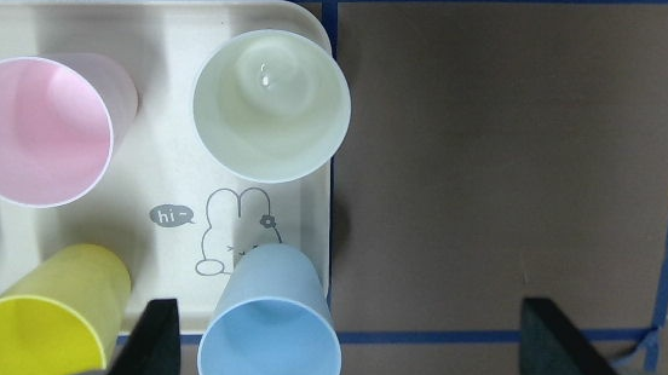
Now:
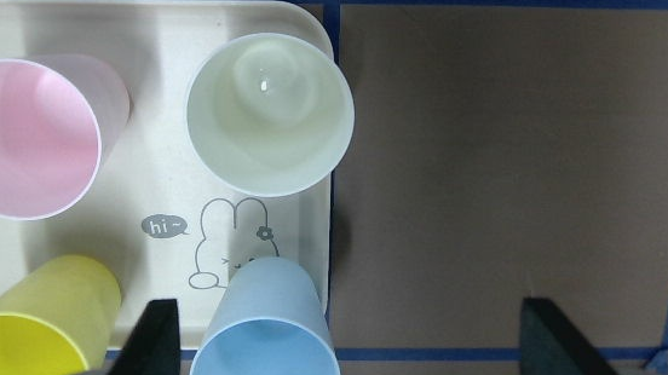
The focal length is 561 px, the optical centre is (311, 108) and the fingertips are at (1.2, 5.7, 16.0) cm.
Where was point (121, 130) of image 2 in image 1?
[130, 123]
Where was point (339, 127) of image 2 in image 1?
[337, 118]
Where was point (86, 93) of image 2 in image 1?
[98, 89]
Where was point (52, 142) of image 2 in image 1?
[65, 135]
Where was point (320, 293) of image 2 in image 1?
[321, 278]
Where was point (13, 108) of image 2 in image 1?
[28, 103]
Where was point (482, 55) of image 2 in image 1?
[474, 49]
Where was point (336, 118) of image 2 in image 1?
[334, 110]
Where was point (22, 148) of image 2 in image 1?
[36, 140]
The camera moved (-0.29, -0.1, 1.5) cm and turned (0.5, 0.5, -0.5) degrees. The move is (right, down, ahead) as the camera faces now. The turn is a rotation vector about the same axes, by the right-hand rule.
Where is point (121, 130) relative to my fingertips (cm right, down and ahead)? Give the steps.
Same point in image 1: (130, 123)
Lens distortion: small
Corrected for the turn = (130, 123) rotated by (-0.5, -0.5, 0.5) degrees = (124, 126)
Shift in y = 126 − 130 = -4 px, too small to triangulate
Depth ≈ 31.9 cm
Right of the camera = (x − centre x) × depth / focal length = (121 − 311) × 31.9 / 561 = -10.8 cm
Down from the camera = (y − centre y) × depth / focal length = (130 − 108) × 31.9 / 561 = 1.3 cm
Offset = (right, down, depth) − fingertips = (-10.8, 1.3, 31.9) − (1.2, 5.7, 16.0) = (-12.0, -4.4, 15.9) cm
Is that point where the fingertips would close? no
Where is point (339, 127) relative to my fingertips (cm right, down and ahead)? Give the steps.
Same point in image 1: (337, 118)
Lens distortion: small
Corrected for the turn = (337, 118) rotated by (-0.5, -0.5, 0.5) degrees = (332, 123)
Shift in x = 332 − 339 = -7 px, too small to triangulate
Depth ≈ 27.6 cm
Right of the camera = (x − centre x) × depth / focal length = (339 − 311) × 27.6 / 561 = 1.4 cm
Down from the camera = (y − centre y) × depth / focal length = (127 − 108) × 27.6 / 561 = 0.9 cm
Offset = (right, down, depth) − fingertips = (1.4, 0.9, 27.6) − (1.2, 5.7, 16.0) = (0.2, -4.8, 11.6) cm
Is that point where the fingertips would close? no
